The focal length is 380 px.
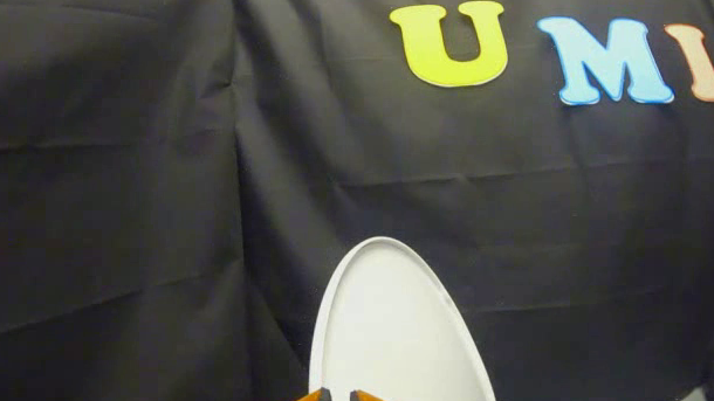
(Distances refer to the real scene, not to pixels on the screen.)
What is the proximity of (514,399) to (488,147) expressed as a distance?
789 millimetres

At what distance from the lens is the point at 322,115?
91.0 cm

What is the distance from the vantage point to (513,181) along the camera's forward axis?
844 mm

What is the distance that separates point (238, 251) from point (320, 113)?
43.5 centimetres

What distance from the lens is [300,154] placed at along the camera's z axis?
93.8cm

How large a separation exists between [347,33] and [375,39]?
0.07 metres

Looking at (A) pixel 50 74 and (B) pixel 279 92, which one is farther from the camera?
(B) pixel 279 92

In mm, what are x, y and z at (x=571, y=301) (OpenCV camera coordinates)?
(546, 276, 829)

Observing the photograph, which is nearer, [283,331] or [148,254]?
[148,254]

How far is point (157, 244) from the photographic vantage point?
2.298 ft

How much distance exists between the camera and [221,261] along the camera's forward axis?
0.85 meters

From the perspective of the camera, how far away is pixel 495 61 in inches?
32.95

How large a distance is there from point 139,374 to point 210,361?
18.9 cm

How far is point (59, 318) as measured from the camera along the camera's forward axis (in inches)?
19.08

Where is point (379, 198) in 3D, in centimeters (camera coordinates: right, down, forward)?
(5.4, -0.7, 90.8)

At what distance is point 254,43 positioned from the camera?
0.94 meters

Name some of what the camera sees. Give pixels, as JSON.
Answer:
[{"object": "toilet lid", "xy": [403, 348]}]
